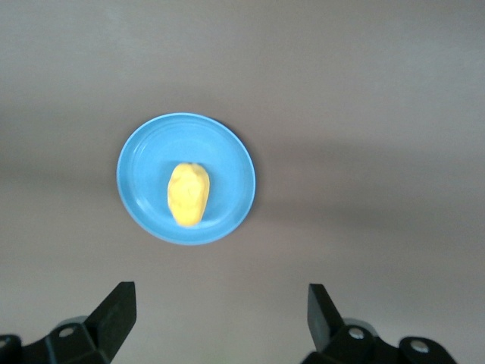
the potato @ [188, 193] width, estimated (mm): 55
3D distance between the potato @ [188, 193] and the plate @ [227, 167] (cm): 7.1
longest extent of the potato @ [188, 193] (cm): 8.6
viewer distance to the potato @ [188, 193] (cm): 39.0
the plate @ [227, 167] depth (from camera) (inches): 16.7
